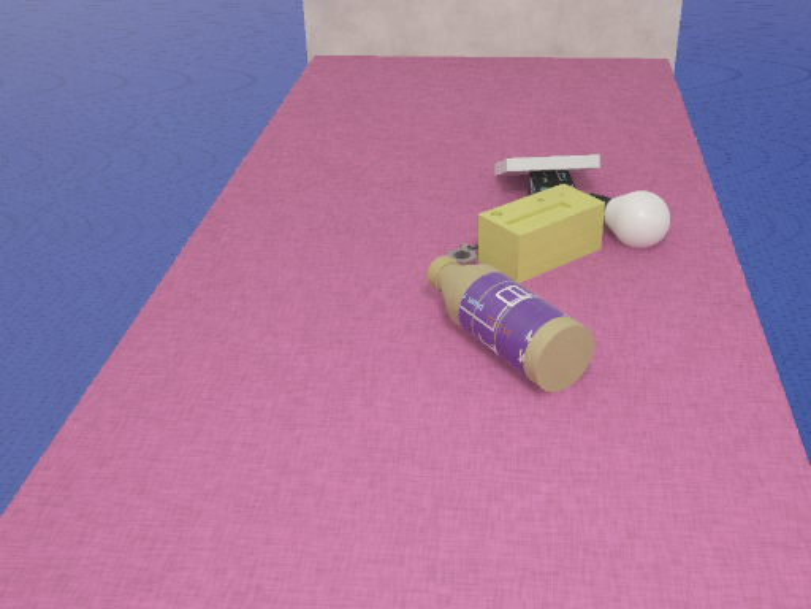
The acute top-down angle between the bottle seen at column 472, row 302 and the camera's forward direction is 32°.
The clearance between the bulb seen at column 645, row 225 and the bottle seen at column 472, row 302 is 16 cm.
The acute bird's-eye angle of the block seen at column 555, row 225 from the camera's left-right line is 36°.
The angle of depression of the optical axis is 31°.
